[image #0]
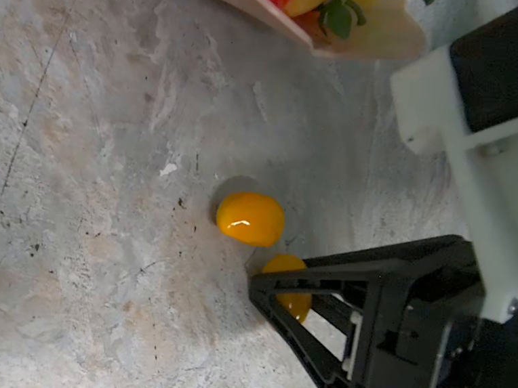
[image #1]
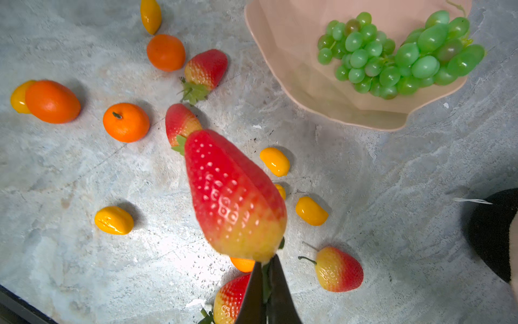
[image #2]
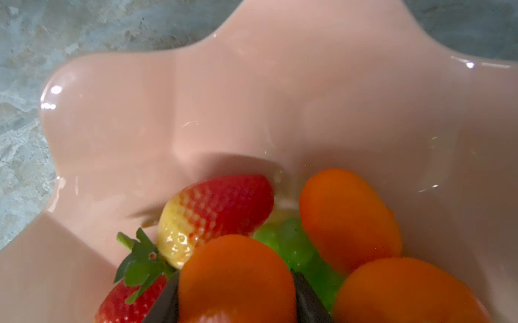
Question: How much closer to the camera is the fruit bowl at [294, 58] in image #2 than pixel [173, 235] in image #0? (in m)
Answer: 0.121m

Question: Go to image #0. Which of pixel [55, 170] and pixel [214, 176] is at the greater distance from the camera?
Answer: Pixel [214, 176]

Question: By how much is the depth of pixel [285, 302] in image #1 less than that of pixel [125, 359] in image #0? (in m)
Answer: 0.126m

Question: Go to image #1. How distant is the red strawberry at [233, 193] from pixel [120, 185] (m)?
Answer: 0.211m

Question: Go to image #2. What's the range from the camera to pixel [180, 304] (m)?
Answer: 0.079m

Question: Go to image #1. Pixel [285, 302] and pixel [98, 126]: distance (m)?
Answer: 0.275m

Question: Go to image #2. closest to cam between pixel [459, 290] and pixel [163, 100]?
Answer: Pixel [459, 290]

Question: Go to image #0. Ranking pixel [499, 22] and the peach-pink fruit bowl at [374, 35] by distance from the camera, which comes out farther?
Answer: The peach-pink fruit bowl at [374, 35]

